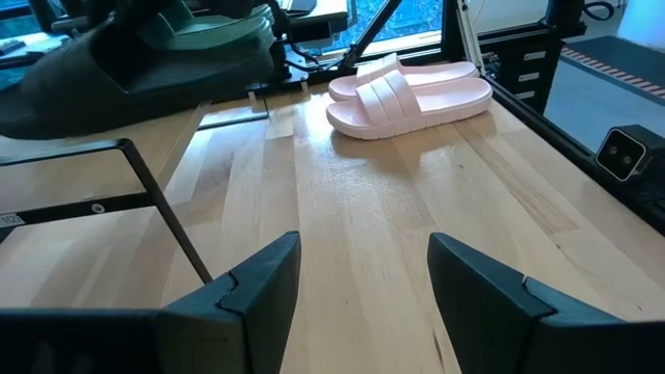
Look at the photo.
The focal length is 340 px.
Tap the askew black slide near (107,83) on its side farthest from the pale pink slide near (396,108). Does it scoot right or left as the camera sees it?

right

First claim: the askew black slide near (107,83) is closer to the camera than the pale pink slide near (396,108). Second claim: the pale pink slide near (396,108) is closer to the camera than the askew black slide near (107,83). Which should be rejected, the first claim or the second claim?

the second claim

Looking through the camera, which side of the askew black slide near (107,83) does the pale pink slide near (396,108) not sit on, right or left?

left

